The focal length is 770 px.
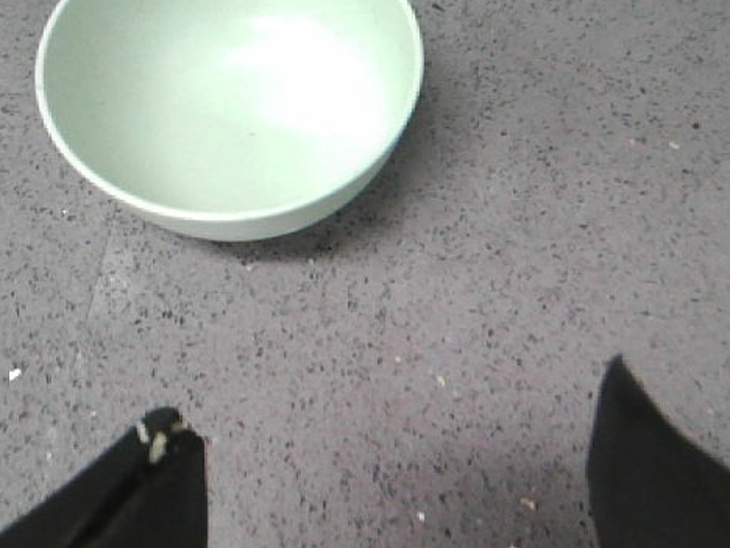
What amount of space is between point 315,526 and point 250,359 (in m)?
0.062

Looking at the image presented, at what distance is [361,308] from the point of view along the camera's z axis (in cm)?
29.0

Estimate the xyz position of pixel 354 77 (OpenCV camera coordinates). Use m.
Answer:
(-0.004, -0.081, 0.314)

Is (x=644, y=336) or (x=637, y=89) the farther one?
(x=637, y=89)

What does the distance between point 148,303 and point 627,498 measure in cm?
22.2

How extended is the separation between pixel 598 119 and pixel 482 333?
0.111m

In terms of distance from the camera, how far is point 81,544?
79 millimetres

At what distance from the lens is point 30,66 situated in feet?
1.092

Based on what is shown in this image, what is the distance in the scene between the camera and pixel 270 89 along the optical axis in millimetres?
331

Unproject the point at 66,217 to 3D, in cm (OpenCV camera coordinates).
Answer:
(-11.7, -2.2, 30.4)

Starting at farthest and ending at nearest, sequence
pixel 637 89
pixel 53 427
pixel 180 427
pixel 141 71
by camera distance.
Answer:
pixel 637 89
pixel 141 71
pixel 53 427
pixel 180 427

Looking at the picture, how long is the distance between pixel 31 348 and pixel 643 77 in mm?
273

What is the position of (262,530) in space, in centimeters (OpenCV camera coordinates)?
(-3.4, 8.4, 25.8)

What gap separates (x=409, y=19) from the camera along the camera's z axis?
0.276 meters

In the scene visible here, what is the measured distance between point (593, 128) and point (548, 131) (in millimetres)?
19

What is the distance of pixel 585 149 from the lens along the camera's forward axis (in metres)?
0.319

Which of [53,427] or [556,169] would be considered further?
[556,169]

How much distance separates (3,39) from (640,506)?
0.335 meters

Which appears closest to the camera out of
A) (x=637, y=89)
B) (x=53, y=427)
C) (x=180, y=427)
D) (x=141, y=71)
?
(x=180, y=427)

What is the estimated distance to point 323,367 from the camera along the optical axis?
280 mm

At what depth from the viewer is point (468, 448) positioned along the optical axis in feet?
0.884

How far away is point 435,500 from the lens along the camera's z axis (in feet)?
0.861

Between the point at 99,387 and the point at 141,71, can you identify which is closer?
the point at 99,387
